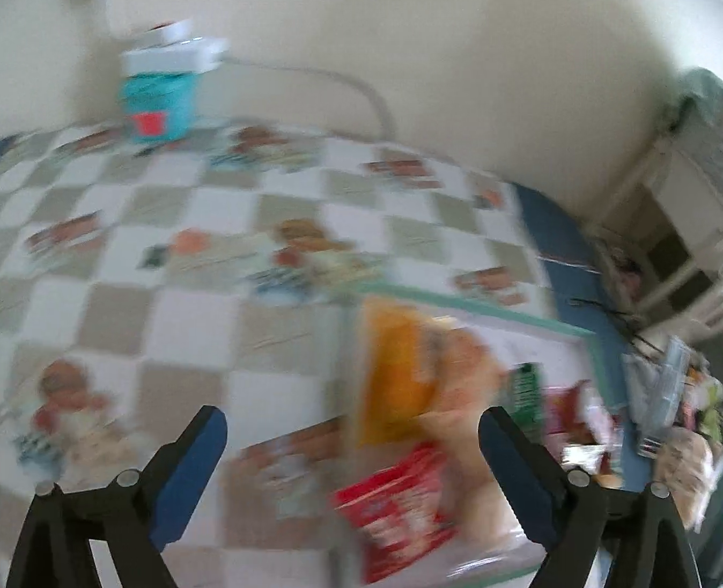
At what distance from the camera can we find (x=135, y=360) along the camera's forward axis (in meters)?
0.19

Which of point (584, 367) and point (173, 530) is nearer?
point (173, 530)

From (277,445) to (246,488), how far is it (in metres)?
0.04

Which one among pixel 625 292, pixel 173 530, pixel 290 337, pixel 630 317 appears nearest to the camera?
pixel 173 530

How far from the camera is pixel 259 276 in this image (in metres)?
0.26

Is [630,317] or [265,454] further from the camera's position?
[630,317]

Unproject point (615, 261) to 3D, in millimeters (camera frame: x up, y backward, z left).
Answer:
(78, -526, -520)

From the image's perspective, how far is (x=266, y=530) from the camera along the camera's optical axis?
0.16m

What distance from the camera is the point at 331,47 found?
1.041 ft

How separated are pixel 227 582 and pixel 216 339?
17.3cm

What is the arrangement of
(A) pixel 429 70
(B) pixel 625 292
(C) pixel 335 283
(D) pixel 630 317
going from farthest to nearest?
(B) pixel 625 292
(D) pixel 630 317
(A) pixel 429 70
(C) pixel 335 283

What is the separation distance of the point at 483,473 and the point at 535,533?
0.407 feet

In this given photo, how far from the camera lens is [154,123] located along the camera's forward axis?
0.29 metres

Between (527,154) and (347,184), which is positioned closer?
(347,184)

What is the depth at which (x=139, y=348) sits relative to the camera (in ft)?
0.65

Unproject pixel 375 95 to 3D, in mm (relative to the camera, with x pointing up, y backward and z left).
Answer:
(264, -381, -20)

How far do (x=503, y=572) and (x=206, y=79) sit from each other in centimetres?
61.1

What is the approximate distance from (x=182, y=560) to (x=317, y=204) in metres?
0.33

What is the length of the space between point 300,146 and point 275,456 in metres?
0.34

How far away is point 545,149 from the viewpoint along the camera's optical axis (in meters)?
0.45

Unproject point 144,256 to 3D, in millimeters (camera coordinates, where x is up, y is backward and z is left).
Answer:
(35, -236, 185)

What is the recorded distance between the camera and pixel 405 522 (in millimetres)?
152

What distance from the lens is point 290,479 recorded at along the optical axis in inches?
7.32
